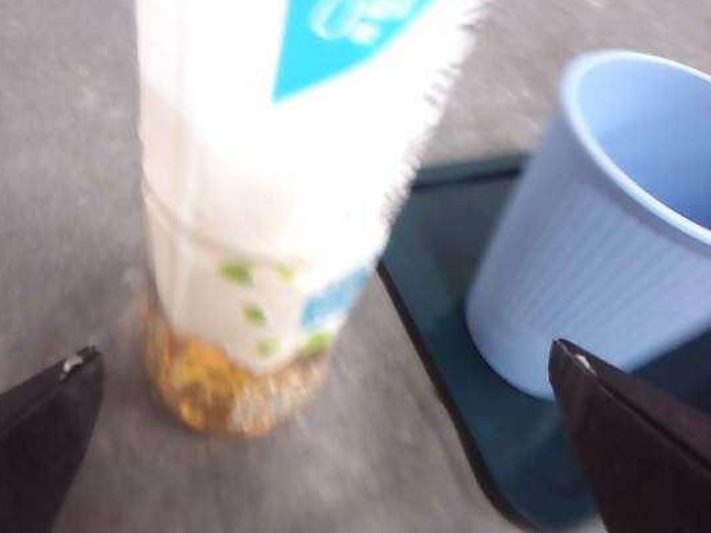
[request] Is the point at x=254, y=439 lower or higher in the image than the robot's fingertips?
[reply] lower
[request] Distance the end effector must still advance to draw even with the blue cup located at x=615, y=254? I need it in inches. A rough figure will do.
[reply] 2
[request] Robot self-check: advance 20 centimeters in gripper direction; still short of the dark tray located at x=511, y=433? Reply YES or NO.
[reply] NO
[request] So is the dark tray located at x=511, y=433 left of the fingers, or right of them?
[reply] right
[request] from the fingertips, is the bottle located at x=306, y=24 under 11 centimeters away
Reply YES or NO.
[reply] YES
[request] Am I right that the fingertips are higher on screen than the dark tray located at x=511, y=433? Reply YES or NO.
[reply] YES
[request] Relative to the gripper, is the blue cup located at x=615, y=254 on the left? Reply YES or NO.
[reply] NO
